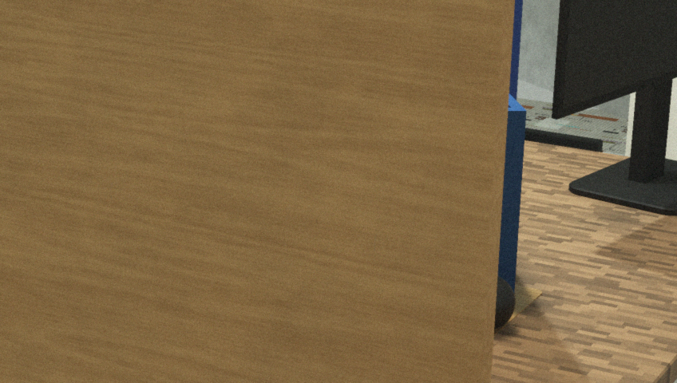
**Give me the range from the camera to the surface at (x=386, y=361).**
approx. 1.08 m

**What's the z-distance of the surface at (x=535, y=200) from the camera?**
approx. 2.07 m

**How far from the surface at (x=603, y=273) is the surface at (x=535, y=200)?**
approx. 0.28 m

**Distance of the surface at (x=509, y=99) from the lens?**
approx. 1.66 m

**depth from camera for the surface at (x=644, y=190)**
approx. 2.10 m

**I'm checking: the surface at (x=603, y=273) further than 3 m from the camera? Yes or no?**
no

